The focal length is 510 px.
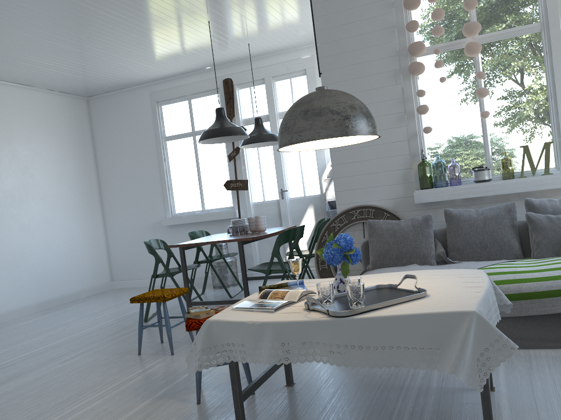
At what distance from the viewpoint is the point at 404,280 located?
3167 mm

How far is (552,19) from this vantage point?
15.8 ft

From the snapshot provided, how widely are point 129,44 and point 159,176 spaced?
9.13 feet

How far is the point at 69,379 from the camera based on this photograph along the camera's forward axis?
14.3 feet

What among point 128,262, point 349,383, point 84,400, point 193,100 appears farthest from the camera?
point 128,262

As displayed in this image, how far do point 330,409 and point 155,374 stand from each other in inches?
68.4

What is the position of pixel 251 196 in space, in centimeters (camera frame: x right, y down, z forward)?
(-50, -23, 872)

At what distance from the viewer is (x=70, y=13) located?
5806 millimetres

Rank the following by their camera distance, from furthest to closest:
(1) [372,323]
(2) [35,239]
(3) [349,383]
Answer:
(2) [35,239] → (3) [349,383] → (1) [372,323]

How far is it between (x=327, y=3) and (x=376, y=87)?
1.08 meters

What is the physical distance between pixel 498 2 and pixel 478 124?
118 centimetres

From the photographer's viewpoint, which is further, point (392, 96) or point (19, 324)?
point (19, 324)

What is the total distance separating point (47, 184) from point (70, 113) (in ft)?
4.86

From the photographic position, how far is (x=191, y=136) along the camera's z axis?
357 inches

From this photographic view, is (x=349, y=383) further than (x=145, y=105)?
No

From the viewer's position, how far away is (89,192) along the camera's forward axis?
9.55 metres

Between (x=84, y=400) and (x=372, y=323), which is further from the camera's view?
(x=84, y=400)

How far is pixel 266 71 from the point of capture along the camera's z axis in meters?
8.39

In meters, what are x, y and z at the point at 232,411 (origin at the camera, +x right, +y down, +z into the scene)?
(-0.30, 1.28, 3.25)

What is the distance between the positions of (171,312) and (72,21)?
149 inches

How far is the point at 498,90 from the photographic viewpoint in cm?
509

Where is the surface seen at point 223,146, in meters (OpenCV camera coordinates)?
(-0.97, -1.10, 8.85)

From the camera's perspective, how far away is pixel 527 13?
16.3 feet
